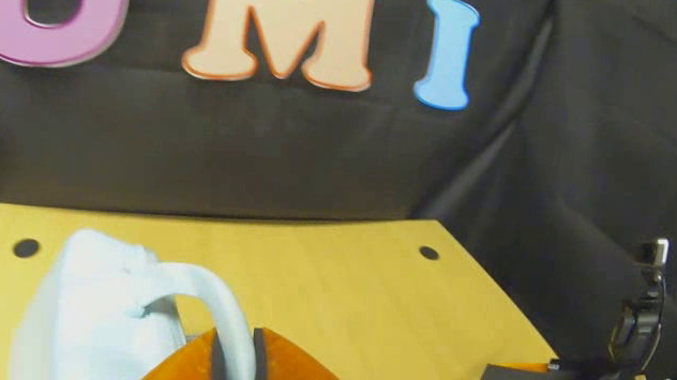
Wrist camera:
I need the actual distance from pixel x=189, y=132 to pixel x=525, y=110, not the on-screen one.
83.3 centimetres

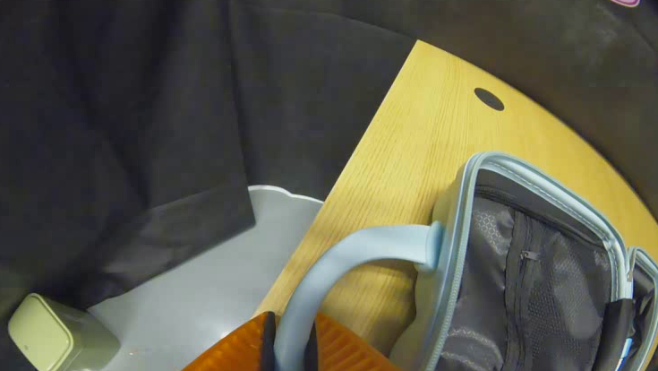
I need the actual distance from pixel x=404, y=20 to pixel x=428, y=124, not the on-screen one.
29.4 centimetres

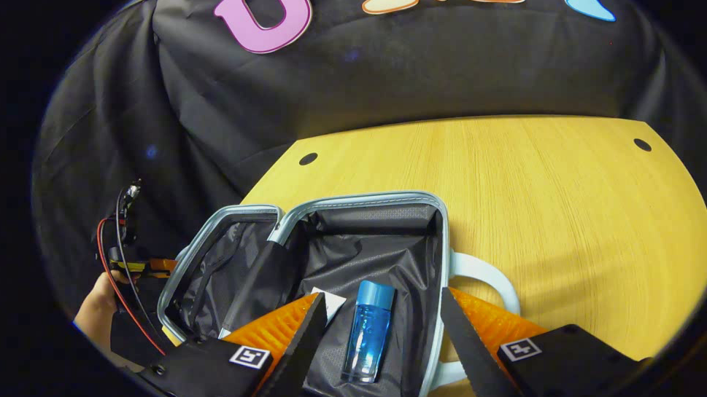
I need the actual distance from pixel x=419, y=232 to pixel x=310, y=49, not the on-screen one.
53.1 centimetres

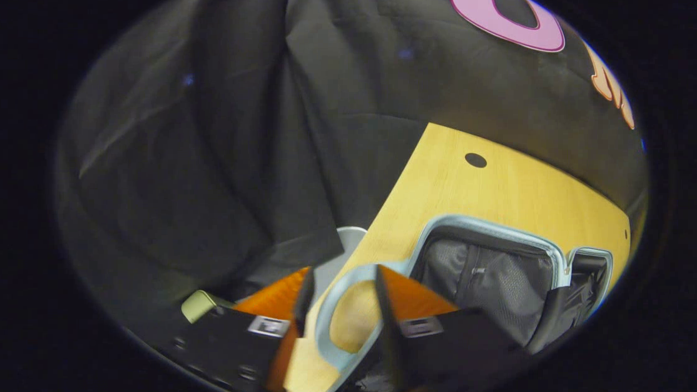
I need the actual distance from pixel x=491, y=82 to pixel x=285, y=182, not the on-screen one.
65.7 centimetres

